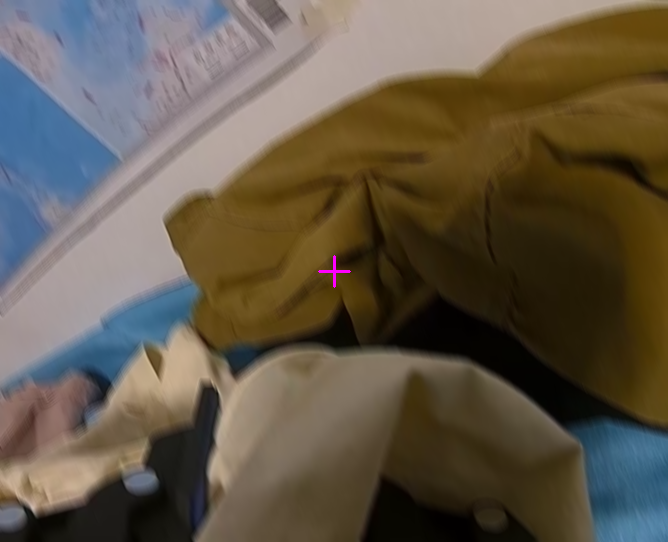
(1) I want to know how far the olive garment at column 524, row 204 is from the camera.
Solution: I'd estimate 0.11 meters.
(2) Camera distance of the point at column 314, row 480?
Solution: Looks like 0.07 meters.
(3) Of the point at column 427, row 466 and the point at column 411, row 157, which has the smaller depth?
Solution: Looks like the point at column 427, row 466.
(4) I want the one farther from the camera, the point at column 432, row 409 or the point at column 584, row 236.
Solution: Probably the point at column 584, row 236.
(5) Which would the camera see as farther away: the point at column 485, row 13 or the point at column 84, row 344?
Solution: My answer is the point at column 84, row 344.
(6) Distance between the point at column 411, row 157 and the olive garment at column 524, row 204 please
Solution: The distance is about 0.08 meters.
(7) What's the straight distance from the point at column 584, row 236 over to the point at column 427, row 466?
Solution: Somewhere around 0.07 meters.
